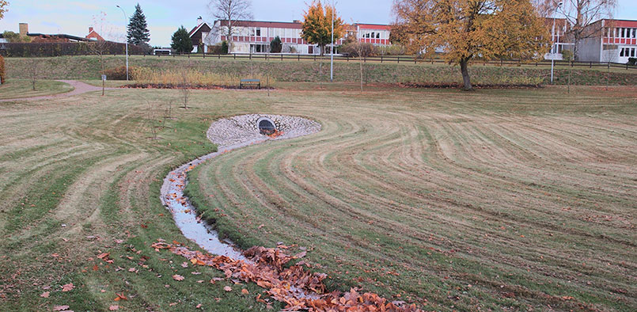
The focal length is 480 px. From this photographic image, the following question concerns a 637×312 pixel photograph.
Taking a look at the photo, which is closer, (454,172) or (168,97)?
(454,172)

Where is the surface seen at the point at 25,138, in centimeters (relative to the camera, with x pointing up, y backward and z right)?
(53, -1442, -873)

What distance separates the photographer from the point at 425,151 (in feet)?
51.9

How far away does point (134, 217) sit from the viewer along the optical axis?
8977 millimetres

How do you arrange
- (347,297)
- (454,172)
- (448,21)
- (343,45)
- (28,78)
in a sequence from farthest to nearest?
(343,45) → (28,78) → (448,21) → (454,172) → (347,297)

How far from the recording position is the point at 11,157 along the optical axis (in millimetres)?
12172

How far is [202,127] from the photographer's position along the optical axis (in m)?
19.7

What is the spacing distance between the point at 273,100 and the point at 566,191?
1959cm

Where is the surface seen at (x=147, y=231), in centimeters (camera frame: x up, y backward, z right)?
(-130, -832, -294)

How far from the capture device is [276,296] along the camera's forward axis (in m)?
6.09

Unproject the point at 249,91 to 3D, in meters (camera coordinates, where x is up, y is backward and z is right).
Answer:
(4.33, -32.44, -4.62)

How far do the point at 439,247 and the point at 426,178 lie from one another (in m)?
4.58

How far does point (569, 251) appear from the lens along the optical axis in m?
7.32

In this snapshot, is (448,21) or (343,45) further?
(343,45)

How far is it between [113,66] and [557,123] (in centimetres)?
3929

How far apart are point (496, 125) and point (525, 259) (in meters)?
15.5

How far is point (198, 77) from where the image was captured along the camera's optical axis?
3556 centimetres

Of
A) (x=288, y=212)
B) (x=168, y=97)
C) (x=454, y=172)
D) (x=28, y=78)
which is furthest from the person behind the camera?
(x=28, y=78)

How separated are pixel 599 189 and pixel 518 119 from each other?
1330cm

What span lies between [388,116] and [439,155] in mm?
8958

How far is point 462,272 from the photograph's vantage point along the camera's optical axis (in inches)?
263

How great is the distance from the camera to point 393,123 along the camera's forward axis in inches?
869

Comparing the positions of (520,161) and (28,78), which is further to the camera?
(28,78)
